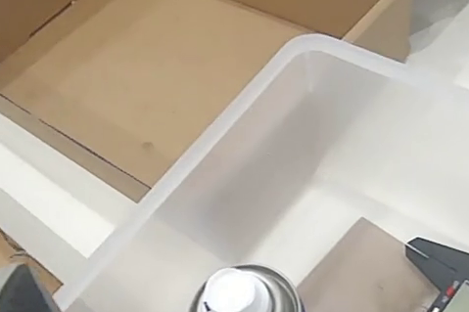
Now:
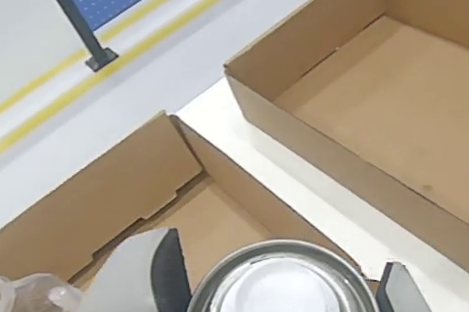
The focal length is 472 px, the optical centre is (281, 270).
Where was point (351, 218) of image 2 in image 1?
[66, 188]
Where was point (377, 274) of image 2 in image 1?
[87, 247]
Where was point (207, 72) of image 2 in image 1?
hidden
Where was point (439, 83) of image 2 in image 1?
[173, 32]
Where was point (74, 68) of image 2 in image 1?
out of view
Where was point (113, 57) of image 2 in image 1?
out of view
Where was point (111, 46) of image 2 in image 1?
out of view
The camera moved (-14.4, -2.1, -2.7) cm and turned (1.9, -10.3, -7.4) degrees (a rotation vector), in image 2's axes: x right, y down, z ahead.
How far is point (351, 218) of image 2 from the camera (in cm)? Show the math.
Same point in image 1: (66, 188)
Lens distortion: small
Without the rotation = (66, 188) rotated by (-1.9, 10.3, 7.4) degrees = (173, 188)
Shift in x = 173 - 351 = -178 px
Pixels from centre = 173 - 281 = -108 px
Depth = (focal length * move right - pixels from centre * move ahead) / shift = (472 * (-14.4) - (-108) * (-2.7)) / (-178) = (-6796.8 - 291.6) / (-178) = -7088.4 / (-178) = 39.8 cm
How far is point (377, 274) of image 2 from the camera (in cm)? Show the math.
Same point in image 1: (87, 247)
Lens distortion: small
Without the rotation = (87, 247) rotated by (-1.9, 10.3, 7.4) degrees = (184, 245)
Shift in x = 184 - 377 = -193 px
Pixels from centre = 184 - 281 = -97 px
Depth = (focal length * move right - pixels from centre * move ahead) / shift = (472 * (-14.4) - (-97) * (-2.7)) / (-193) = (-6796.8 - 261.9) / (-193) = -7058.7 / (-193) = 36.6 cm
